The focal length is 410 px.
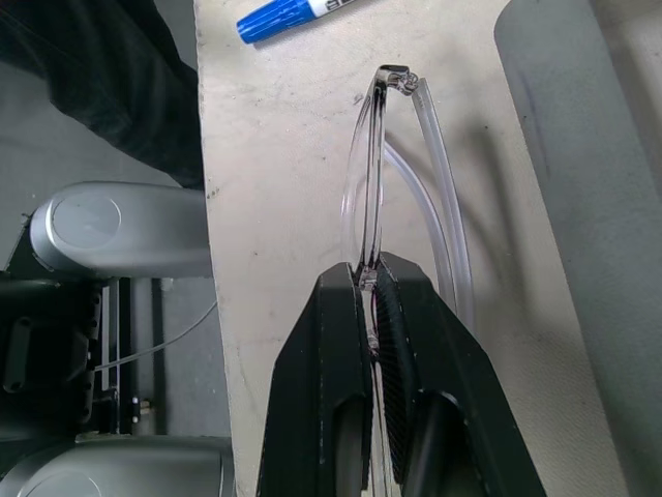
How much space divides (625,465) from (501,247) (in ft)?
0.19

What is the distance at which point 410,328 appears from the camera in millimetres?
69

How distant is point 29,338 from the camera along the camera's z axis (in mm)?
298

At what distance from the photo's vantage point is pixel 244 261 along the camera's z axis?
15.4 centimetres

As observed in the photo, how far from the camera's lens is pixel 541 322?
4.27 inches

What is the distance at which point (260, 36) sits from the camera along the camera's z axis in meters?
0.17

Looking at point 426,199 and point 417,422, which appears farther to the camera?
point 426,199

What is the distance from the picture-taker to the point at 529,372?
10.7 cm

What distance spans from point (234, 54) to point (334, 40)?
0.05 meters

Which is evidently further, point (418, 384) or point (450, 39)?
point (450, 39)

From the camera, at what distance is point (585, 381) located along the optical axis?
0.10 metres

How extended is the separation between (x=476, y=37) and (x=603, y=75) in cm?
4.1

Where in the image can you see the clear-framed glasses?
(365, 185)

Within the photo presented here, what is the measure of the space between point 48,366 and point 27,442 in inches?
2.12

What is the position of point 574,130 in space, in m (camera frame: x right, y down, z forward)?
(0.070, -0.032, 0.115)

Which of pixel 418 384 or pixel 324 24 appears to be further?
pixel 324 24

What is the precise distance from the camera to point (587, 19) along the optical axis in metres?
0.12

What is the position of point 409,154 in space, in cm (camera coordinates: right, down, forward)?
(2.7, -3.0, 13.5)
